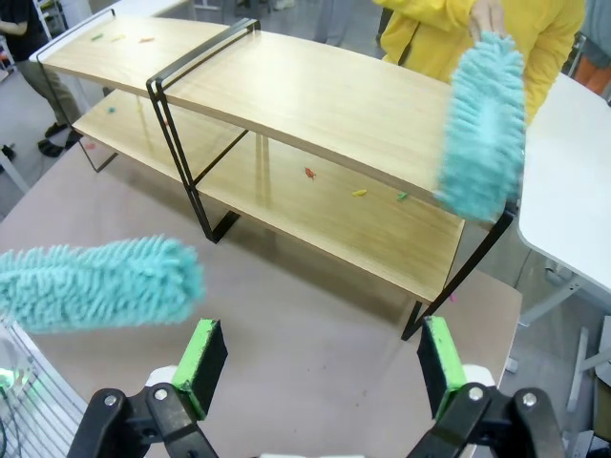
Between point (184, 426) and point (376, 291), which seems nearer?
point (184, 426)

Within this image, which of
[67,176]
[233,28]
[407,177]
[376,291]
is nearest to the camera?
[407,177]

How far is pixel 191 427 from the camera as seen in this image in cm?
7.8

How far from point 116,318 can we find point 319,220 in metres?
0.302

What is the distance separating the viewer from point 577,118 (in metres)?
0.979

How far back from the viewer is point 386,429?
1.565 feet

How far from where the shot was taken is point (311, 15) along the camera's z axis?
2838mm

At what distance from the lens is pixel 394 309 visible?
59.0 cm

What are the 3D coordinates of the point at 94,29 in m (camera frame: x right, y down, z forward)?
(-0.445, -0.433, 0.528)

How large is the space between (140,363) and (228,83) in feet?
1.546

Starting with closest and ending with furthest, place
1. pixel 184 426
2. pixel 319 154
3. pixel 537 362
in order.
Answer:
pixel 184 426 < pixel 319 154 < pixel 537 362

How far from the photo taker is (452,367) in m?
0.096

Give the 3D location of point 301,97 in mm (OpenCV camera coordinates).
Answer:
(-5, -152, 359)

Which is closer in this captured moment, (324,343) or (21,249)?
(324,343)

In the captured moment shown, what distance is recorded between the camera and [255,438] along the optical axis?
0.468m

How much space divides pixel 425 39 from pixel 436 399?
69.9 centimetres

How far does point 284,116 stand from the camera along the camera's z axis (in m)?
0.341

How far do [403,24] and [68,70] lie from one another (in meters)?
0.645

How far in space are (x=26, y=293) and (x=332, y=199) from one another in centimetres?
43.8

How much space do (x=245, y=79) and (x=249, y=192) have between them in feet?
0.606

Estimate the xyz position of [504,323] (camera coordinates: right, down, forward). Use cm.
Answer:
(38.2, 17.0, 57.2)

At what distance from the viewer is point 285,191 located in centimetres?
52.0

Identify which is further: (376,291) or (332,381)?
(376,291)
